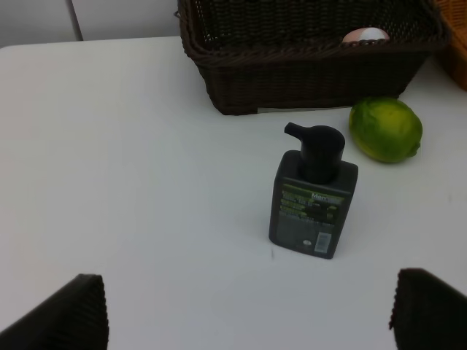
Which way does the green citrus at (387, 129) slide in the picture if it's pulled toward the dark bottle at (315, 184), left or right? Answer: Left.
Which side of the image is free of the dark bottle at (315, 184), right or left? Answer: Left.
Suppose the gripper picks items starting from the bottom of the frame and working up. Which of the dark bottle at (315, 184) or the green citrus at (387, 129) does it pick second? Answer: The green citrus.
